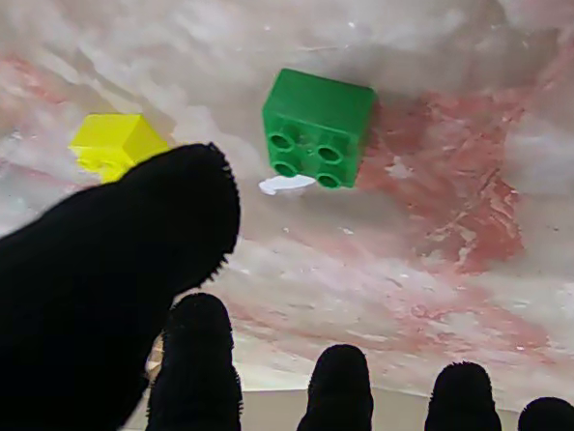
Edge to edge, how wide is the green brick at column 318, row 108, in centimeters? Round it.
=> 3
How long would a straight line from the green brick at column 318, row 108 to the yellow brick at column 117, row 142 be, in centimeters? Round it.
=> 9
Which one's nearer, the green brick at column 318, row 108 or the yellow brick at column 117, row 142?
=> green brick
